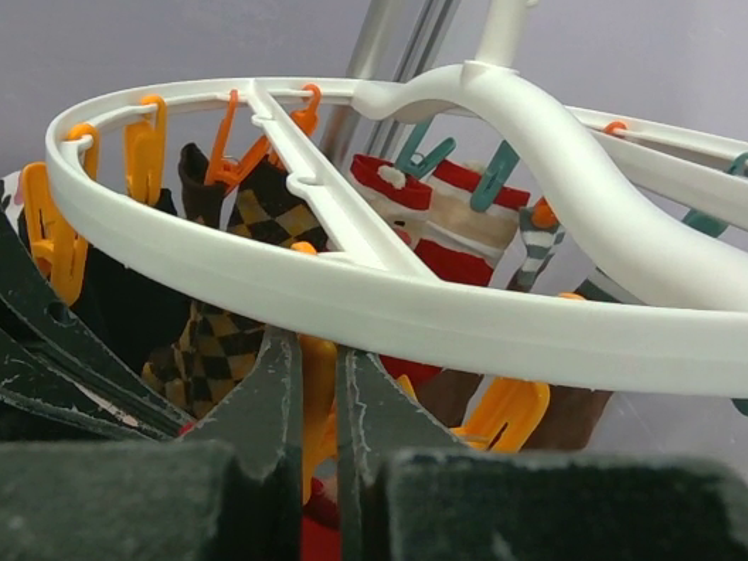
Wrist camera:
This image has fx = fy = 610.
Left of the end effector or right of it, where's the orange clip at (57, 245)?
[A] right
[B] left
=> [B] left
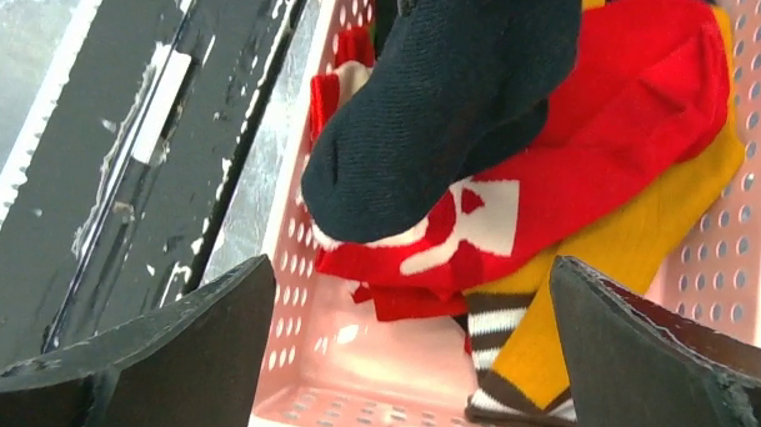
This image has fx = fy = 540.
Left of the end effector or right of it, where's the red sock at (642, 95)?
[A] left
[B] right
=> [B] right
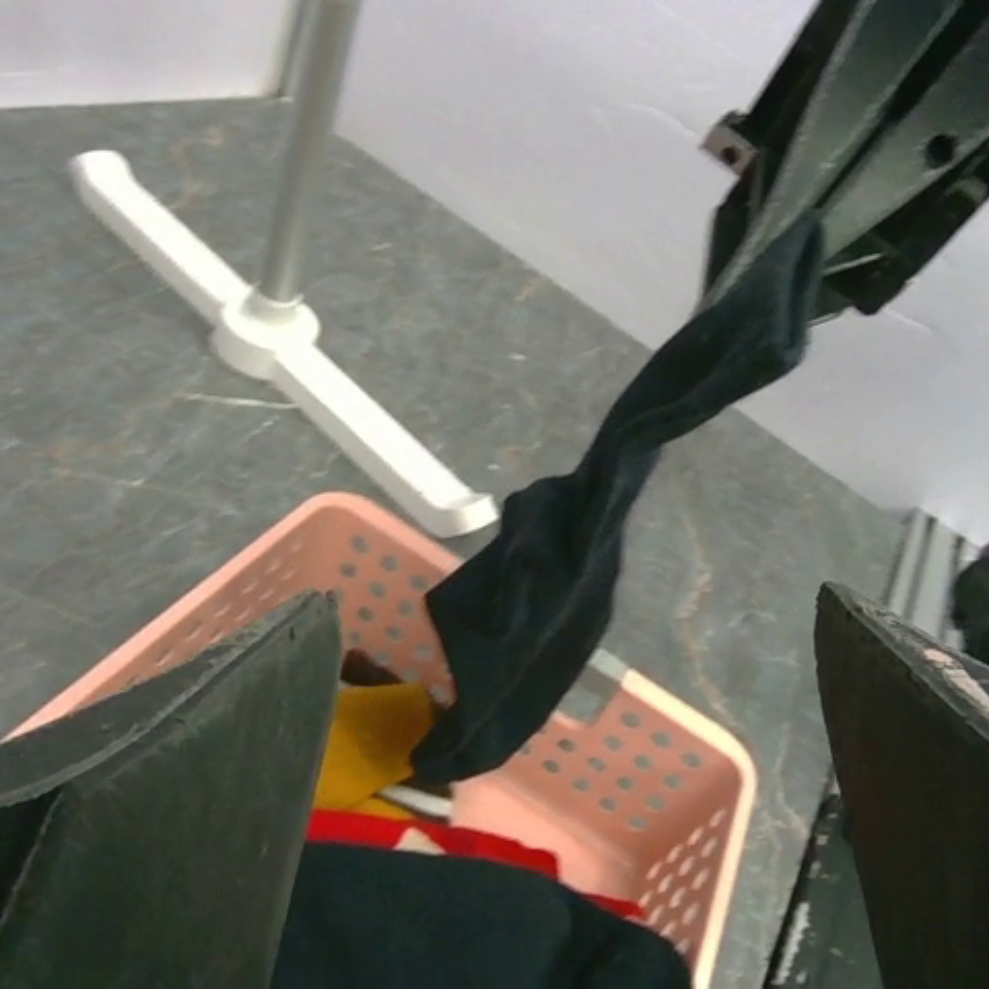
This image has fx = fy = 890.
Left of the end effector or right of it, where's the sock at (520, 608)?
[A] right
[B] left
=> [B] left
